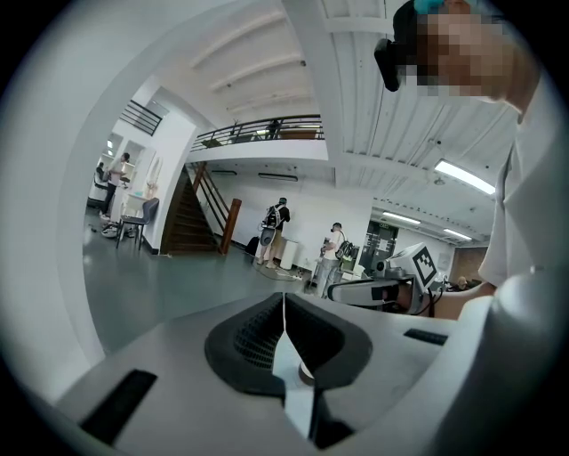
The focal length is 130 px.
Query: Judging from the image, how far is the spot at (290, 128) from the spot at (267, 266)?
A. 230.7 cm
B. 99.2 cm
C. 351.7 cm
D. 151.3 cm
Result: C
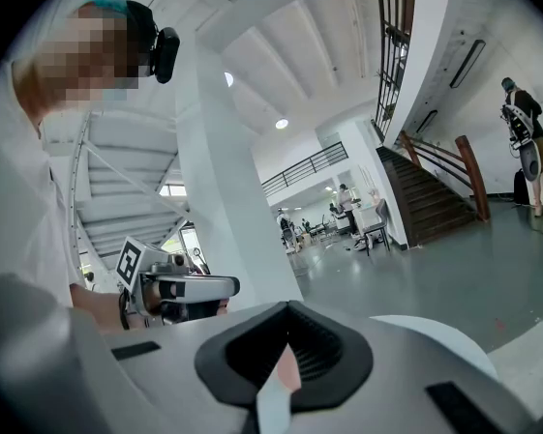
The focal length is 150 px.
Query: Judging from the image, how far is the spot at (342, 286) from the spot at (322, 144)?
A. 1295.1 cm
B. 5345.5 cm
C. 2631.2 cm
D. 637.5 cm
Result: D
